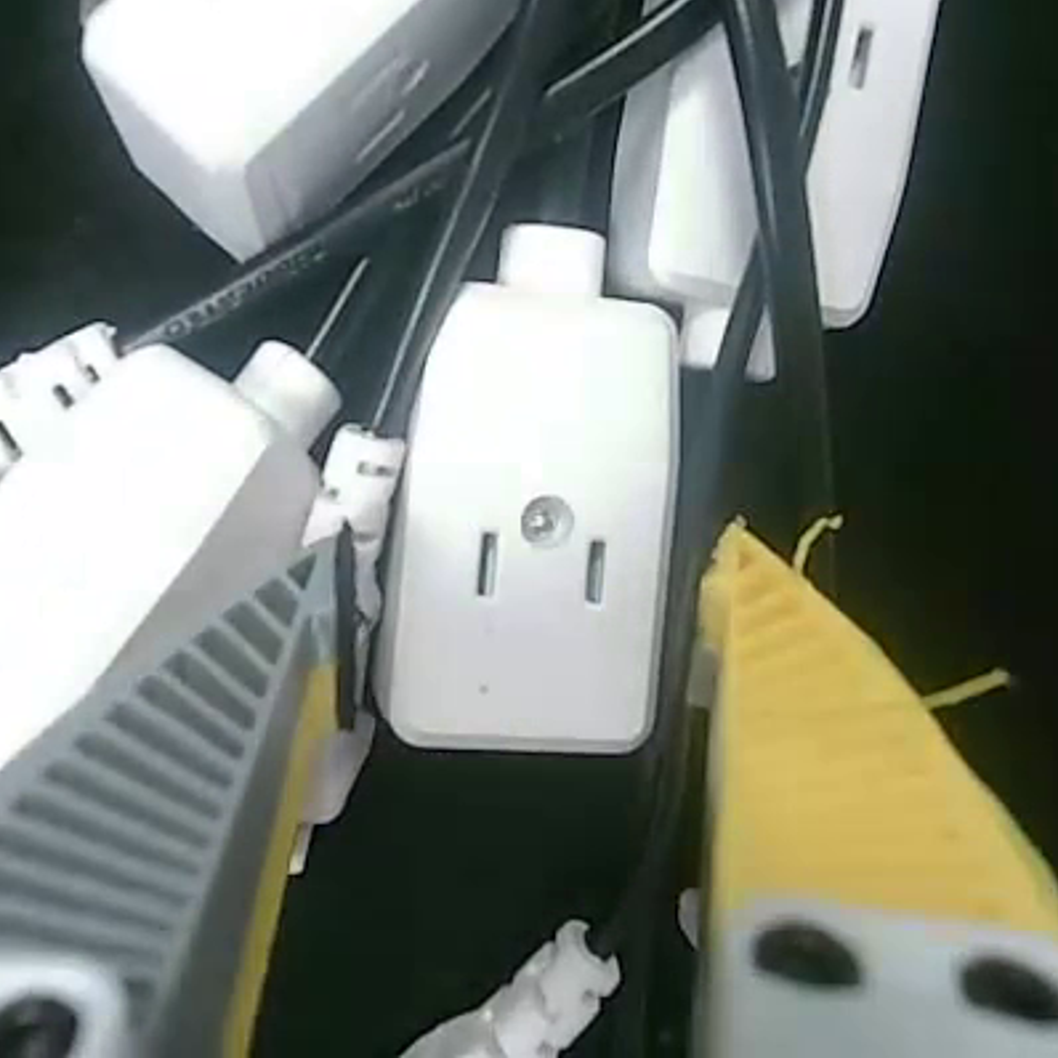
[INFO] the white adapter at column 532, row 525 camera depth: 12.9 cm.
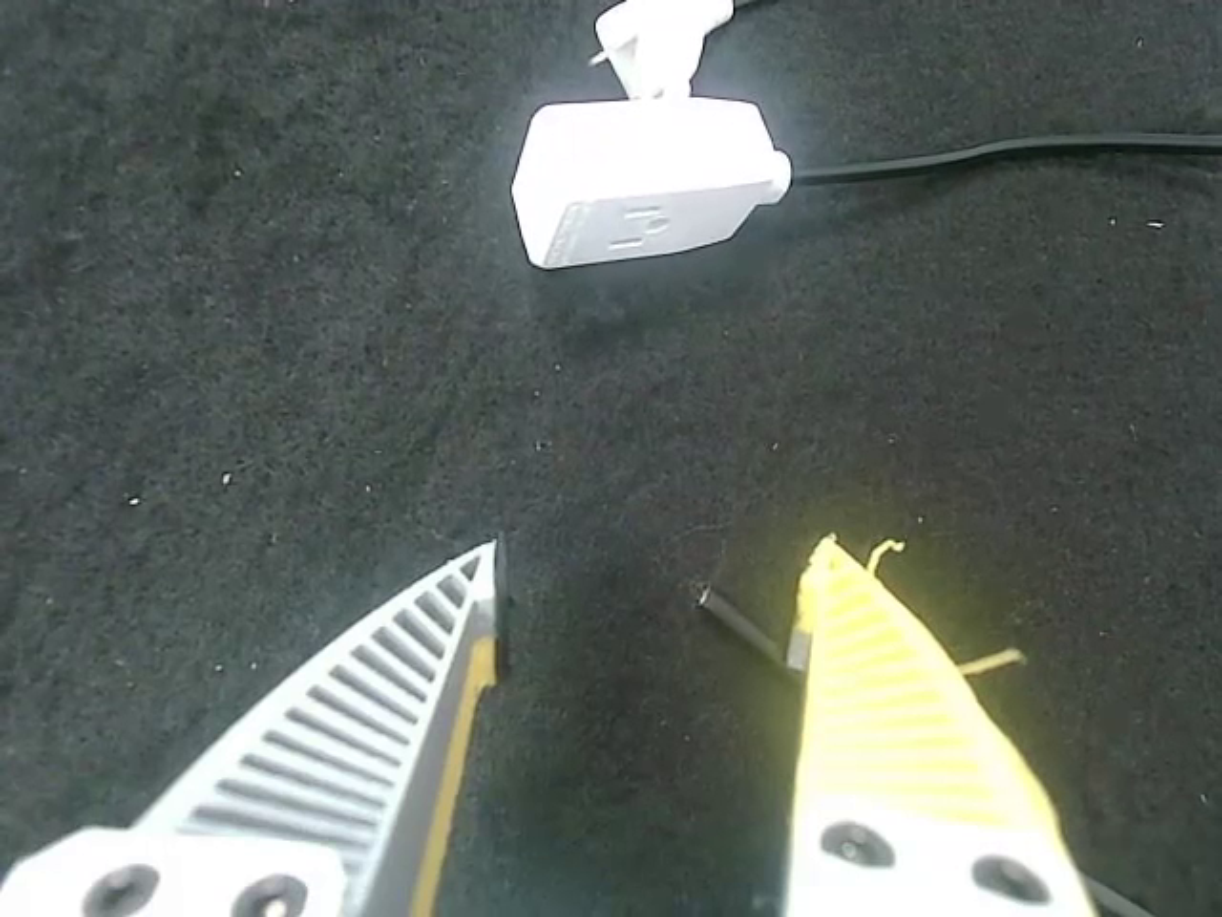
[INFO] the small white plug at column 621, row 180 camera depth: 17.0 cm.
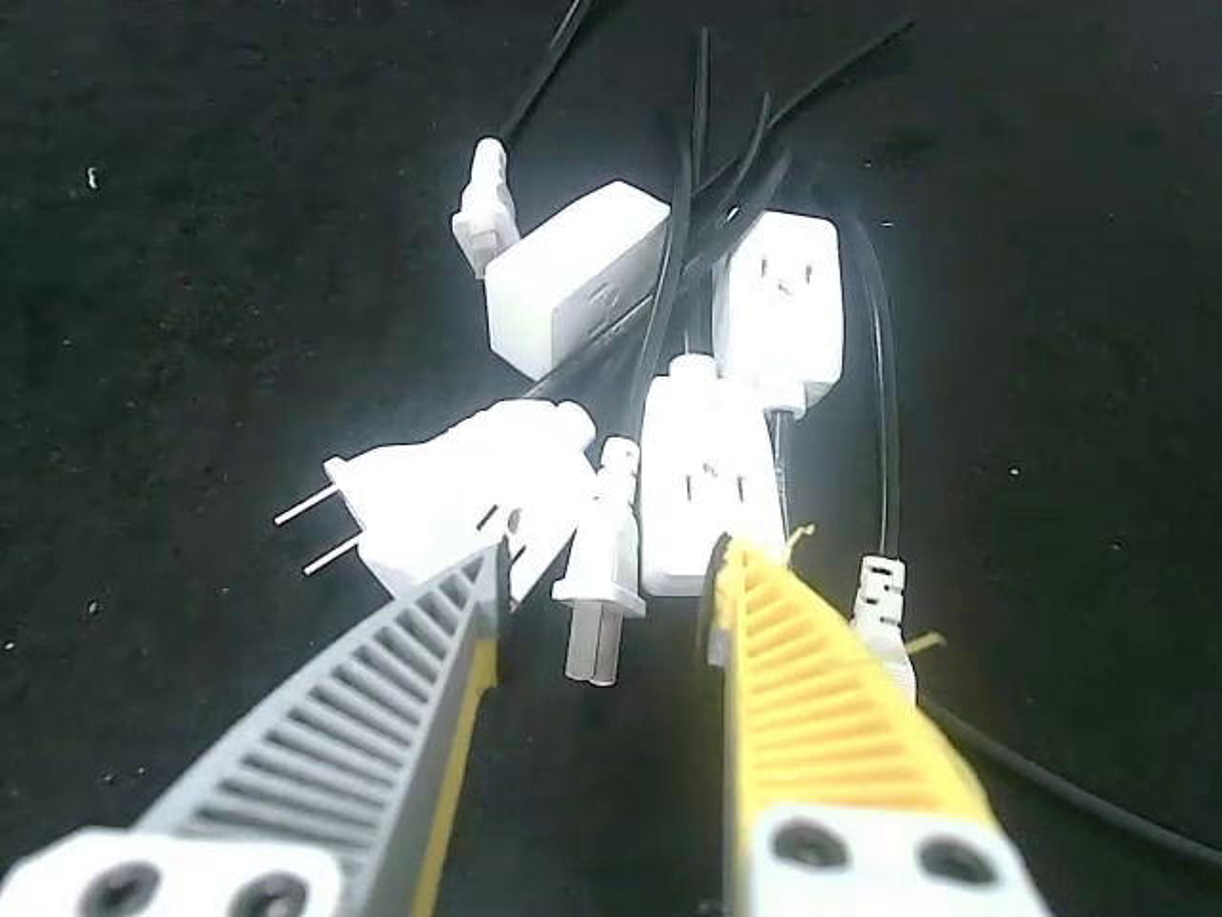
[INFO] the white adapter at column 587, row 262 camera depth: 20.4 cm.
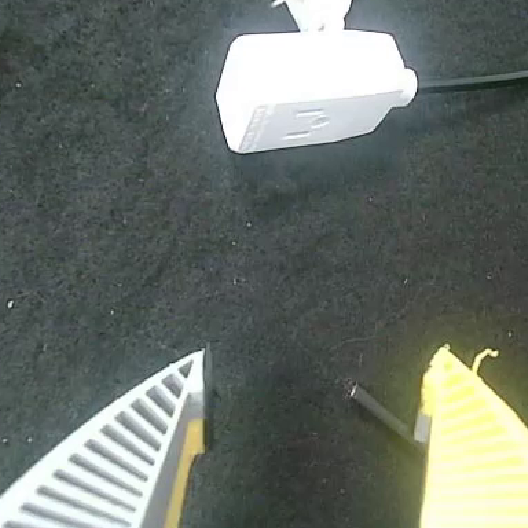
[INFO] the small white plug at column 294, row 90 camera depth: 17.0 cm.
